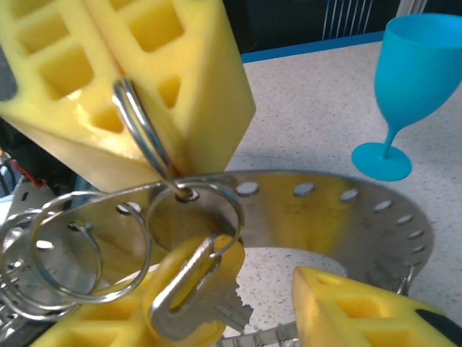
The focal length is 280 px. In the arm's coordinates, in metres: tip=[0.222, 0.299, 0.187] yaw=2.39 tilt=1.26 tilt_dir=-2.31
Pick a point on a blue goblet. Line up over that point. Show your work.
Blue goblet: at (419, 66)
Where the gripper would land: (236, 281)
Gap right in the image ≈ 0.165 m
Gap up in the image ≈ 0.202 m
Image right, in the arm's axes = (cos(yaw), sin(yaw)) = (cos(2.39), sin(2.39)) = (-0.731, 0.683)
Image up, in the arm's axes = (-sin(yaw), cos(yaw)) = (-0.683, -0.731)
Move = gap right · image right + gap up · image up = 0.165 · (-0.731, 0.683) + 0.202 · (-0.683, -0.731) = (-0.259, -0.035) m
New position = tip + move = (0.222, 0.299) + (-0.259, -0.035) = (-0.037, 0.264) m
Length of the move = √((-0.259)² + (-0.035)²) = 0.261 m
Lined up before moving (within 0.02 m)? 0.261 ≥ 0.02, so no
